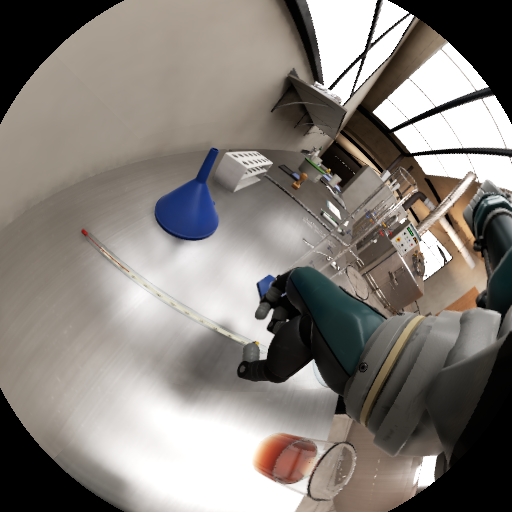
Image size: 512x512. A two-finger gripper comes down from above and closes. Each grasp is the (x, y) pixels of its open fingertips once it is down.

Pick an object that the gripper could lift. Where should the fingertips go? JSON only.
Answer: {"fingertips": [[191, 164], [218, 175]]}

